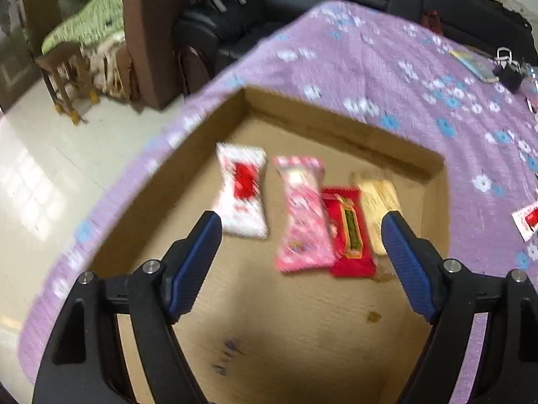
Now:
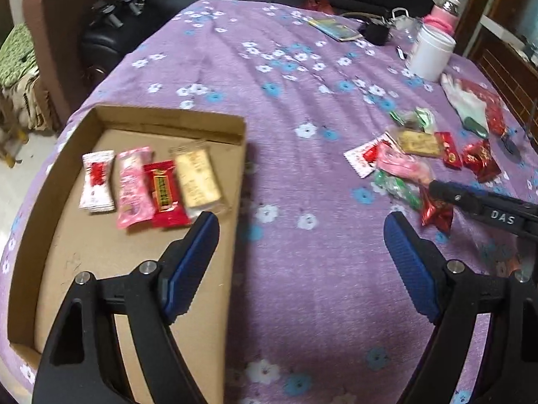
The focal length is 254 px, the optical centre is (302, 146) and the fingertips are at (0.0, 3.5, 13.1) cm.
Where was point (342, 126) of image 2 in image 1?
[507, 183]
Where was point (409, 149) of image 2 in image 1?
out of view
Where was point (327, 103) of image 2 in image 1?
[493, 154]
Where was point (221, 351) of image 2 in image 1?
out of view
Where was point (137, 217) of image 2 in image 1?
[308, 258]
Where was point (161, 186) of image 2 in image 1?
[350, 223]
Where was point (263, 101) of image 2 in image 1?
[441, 139]
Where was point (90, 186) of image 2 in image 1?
[232, 195]
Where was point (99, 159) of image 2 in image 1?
[245, 159]
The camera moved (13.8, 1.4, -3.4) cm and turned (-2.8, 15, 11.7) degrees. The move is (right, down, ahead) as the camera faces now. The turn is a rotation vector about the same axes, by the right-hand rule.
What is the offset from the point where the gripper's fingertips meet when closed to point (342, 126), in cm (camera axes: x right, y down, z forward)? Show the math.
Match in image 1: (507, 183)
Lens distortion: too large to triangulate
Depth ≈ 33.6 cm
Right of the camera = (x - centre x) × depth / focal length = (342 - 302) × 33.6 / 254 = 5.3 cm
Down from the camera = (y - centre y) × depth / focal length = (126 - 146) × 33.6 / 254 = -2.6 cm
From the fingertips = (right, down, depth) - fingertips = (5.3, -2.6, 33.6) - (0.0, 3.5, 13.1) = (5.3, -6.1, 20.5) cm
Would closing now pinch that exact spot? no
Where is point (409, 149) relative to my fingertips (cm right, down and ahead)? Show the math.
Match in image 1: out of view, so can't triangulate
Depth ≈ 32.0 cm
Right of the camera ≈ 14.4 cm
Down from the camera ≈ 0.4 cm
From the fingertips = (right, down, depth) - fingertips = (14.4, 0.4, 32.0) - (0.0, 3.5, 13.1) = (14.4, -3.1, 18.9) cm
Would closing now pinch that exact spot? no
